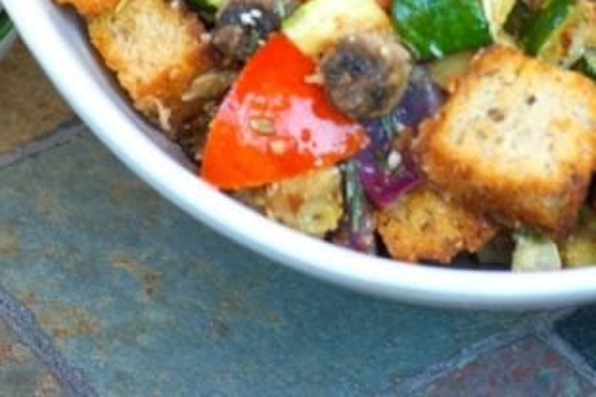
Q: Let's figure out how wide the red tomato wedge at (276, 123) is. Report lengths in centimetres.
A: 2.9 centimetres.
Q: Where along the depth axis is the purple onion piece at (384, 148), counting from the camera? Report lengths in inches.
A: 24.8 inches.
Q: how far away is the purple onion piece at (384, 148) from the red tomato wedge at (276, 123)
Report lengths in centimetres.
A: 2.4 centimetres.
